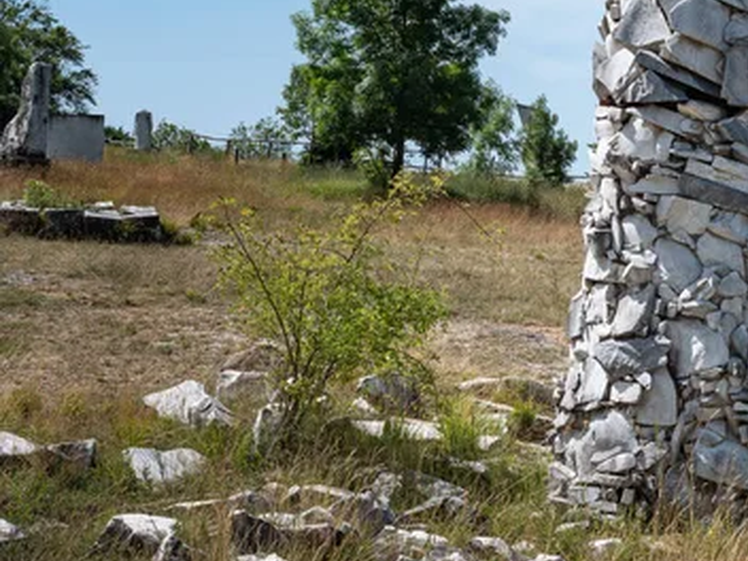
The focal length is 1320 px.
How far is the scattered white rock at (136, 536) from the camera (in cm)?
560.5
